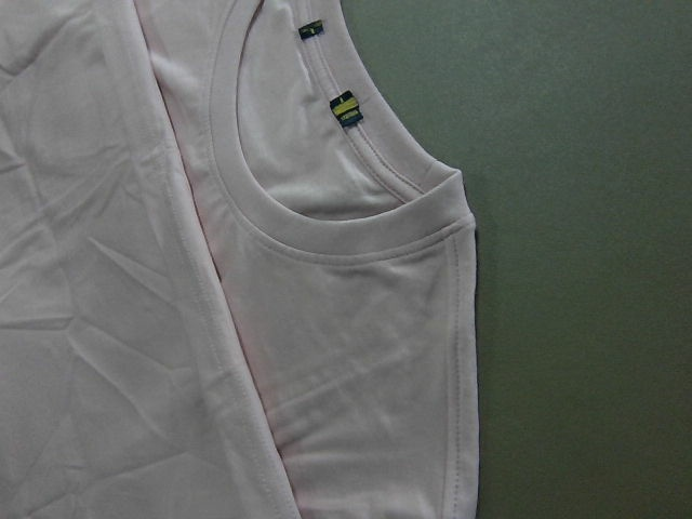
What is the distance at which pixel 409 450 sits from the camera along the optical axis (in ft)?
0.657

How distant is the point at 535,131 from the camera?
0.663 ft

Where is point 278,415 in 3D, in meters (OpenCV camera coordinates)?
(-0.031, 0.071, 0.225)

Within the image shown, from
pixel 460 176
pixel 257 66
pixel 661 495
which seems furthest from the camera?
pixel 257 66

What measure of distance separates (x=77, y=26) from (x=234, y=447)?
0.282m

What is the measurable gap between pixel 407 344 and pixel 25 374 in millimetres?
228

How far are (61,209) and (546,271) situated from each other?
0.893ft

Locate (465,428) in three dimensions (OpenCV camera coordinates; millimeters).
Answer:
(46, 66, 194)

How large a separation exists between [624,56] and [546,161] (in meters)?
0.050

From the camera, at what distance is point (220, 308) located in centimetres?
24.4

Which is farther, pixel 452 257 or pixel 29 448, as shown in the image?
pixel 29 448

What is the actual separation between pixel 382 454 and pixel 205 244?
132 mm

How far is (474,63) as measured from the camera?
0.218m

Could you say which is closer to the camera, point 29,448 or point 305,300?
point 305,300

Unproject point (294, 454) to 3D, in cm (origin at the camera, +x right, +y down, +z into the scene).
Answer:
(-2.3, 8.6, 21.9)

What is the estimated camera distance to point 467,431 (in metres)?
0.193

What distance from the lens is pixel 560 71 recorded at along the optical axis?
0.666ft

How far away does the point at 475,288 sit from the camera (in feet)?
0.659

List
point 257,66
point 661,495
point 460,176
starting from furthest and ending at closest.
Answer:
point 257,66 → point 460,176 → point 661,495

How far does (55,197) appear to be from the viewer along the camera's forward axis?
0.303 metres

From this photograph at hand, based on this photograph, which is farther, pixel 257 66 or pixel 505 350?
pixel 257 66

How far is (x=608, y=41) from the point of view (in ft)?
0.650

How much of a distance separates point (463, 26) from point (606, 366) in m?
0.154
